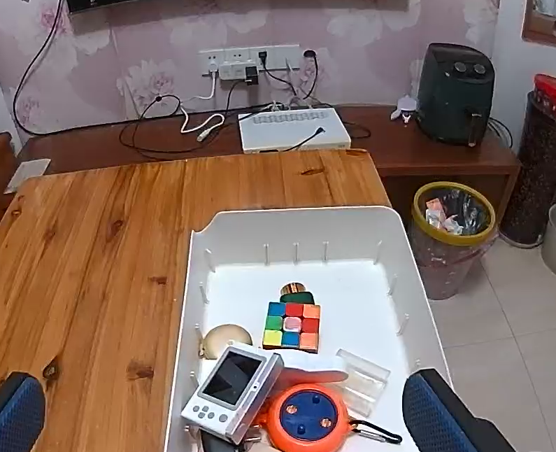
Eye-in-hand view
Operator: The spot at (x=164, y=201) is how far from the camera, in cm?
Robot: 66.5 centimeters
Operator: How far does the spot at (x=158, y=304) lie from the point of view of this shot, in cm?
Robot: 51.4 centimeters
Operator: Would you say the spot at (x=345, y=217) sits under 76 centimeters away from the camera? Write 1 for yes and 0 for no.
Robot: 1
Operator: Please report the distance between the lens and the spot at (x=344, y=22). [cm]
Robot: 132.5 centimeters
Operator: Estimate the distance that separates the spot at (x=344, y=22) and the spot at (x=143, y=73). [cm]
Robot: 70.8 centimeters
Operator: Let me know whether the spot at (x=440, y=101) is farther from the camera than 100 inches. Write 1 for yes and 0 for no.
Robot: 0
